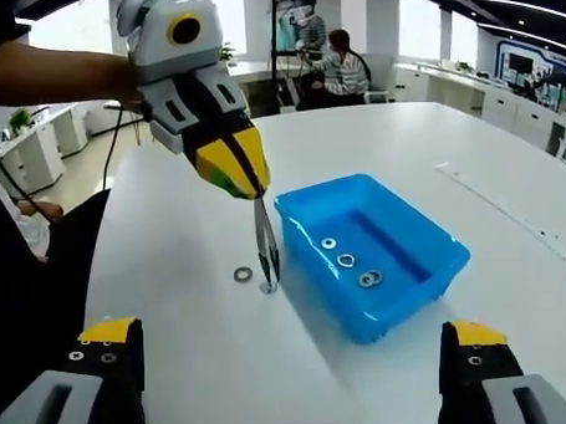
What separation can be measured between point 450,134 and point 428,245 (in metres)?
0.530

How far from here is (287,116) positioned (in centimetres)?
70.6

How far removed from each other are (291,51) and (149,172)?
5.213ft

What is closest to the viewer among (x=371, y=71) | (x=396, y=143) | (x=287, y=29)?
(x=396, y=143)

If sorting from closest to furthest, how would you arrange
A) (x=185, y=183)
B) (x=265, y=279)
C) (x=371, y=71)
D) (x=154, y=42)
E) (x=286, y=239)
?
(x=154, y=42) < (x=265, y=279) < (x=286, y=239) < (x=185, y=183) < (x=371, y=71)

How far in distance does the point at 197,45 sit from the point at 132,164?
1.427 ft

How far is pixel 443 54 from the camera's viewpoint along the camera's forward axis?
13.439 feet

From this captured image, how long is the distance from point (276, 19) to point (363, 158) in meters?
1.687

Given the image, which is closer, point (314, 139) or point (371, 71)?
point (314, 139)

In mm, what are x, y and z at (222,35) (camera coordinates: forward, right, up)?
(178, -52, 145)

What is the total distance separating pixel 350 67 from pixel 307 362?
218.4 centimetres

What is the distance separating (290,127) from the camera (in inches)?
24.48

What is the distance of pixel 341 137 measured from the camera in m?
0.553

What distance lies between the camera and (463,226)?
291mm

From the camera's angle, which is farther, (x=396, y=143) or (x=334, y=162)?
(x=396, y=143)

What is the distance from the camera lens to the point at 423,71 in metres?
2.424

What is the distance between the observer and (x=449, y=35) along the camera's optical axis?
3.876 metres

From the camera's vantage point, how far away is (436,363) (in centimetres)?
15.9

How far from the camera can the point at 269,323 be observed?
210 millimetres

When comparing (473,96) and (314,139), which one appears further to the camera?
(473,96)

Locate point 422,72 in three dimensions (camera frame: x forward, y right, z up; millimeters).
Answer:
(2438, 1609, 1627)

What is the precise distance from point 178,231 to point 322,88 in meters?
2.114

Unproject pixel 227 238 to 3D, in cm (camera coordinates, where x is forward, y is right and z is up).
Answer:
(30.4, -6.6, -3.1)
